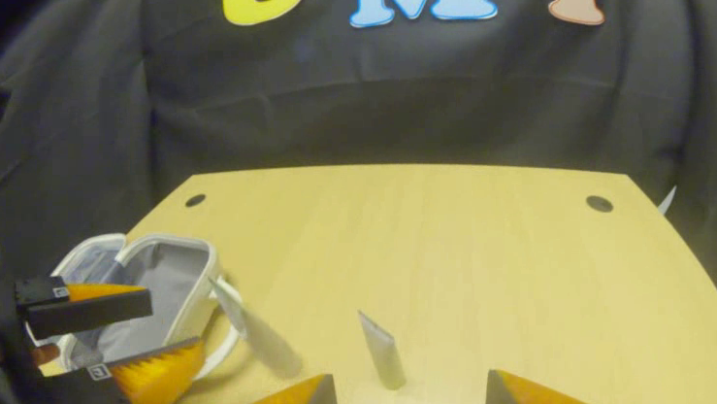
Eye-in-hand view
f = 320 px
distance from camera to point (394, 302)?
Answer:
13 in
Camera distance of point (243, 80)?
Answer:
31 in
Estimate how far from the lens point (249, 35) is.
Answer:
28 in
Tell me the distance from the viewpoint to point (374, 5).
Answer:
24 in
Work out how far point (218, 385) is from the camera's viewpoint.
Answer:
10 in
How far from the camera would you say point (253, 397) is?
Answer:
9 in
